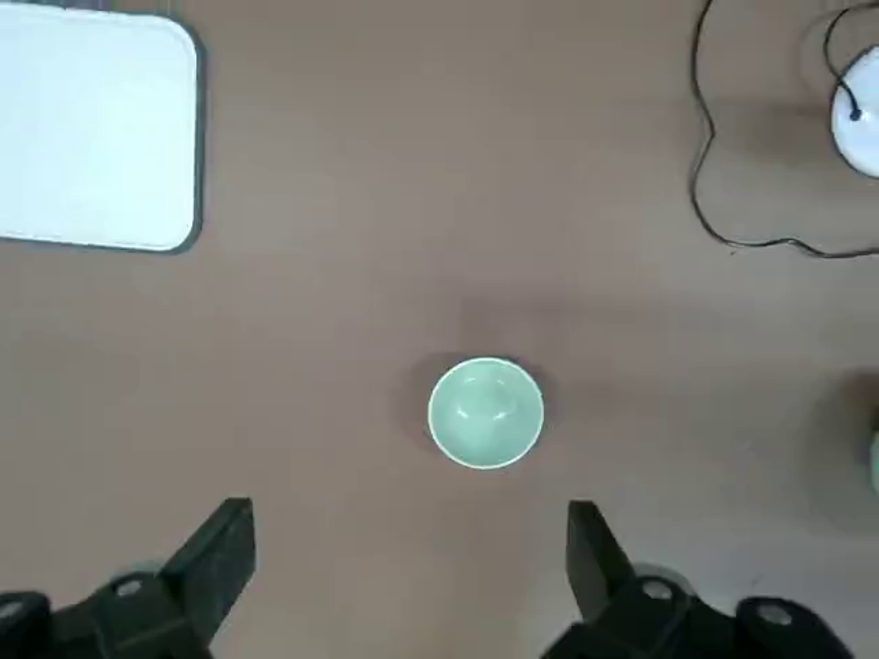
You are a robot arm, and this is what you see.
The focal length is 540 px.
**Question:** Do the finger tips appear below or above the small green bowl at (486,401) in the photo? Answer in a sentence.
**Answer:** The finger tips appear below the small green bowl at (486,401) in the photo.

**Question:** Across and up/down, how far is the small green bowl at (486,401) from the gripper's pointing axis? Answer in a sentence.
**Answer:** Shift 0.051 m to the right and 0.075 m down.

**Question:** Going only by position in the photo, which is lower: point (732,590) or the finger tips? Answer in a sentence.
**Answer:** In the photo, point (732,590) appears lower than the finger tips.

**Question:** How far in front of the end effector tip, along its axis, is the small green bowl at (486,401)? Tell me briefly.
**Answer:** 0.430 m from the fingertips.

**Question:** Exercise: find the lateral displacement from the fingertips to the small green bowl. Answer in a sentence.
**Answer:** It comes to 0.051 m to the right.

